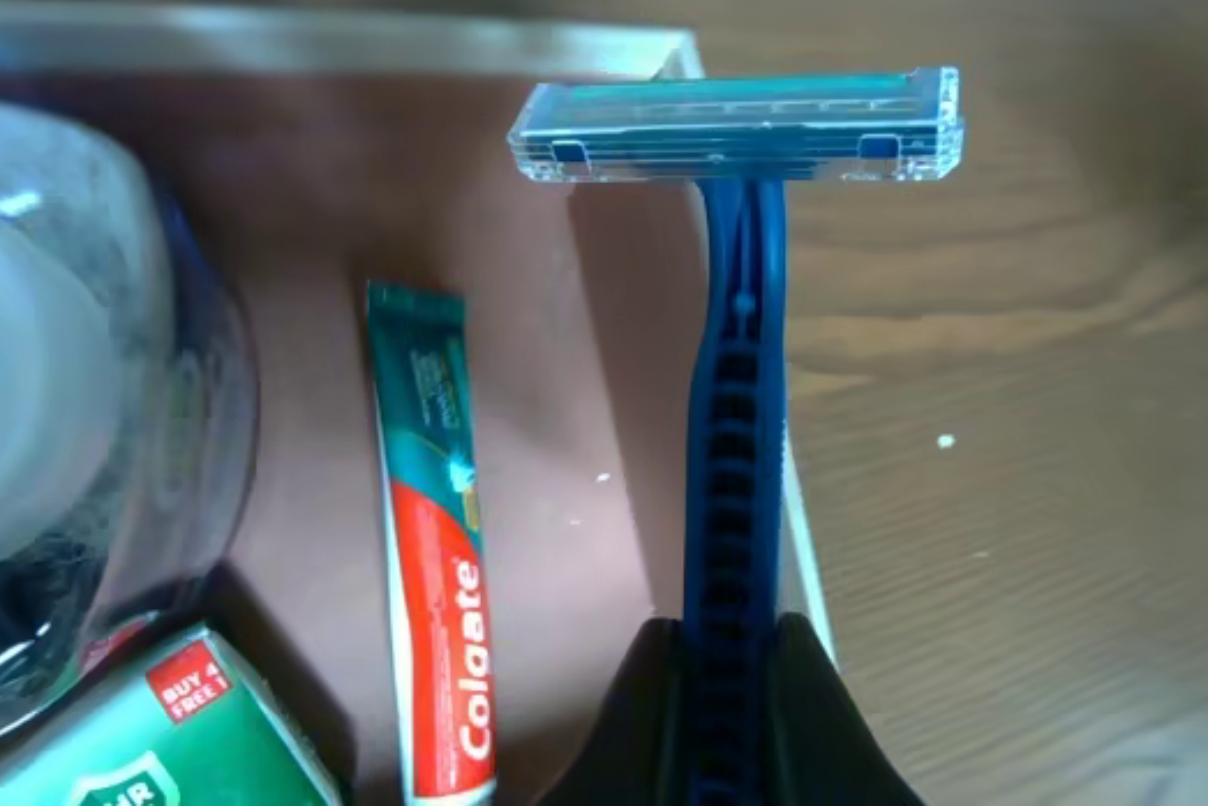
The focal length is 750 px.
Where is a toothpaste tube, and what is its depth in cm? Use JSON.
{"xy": [414, 319], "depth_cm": 17.8}
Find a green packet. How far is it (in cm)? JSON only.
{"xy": [174, 735], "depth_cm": 14.8}
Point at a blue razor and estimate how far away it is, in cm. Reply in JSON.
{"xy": [737, 135], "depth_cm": 8.2}
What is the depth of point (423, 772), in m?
0.169
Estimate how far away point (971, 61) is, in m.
0.304
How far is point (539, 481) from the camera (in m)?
0.212
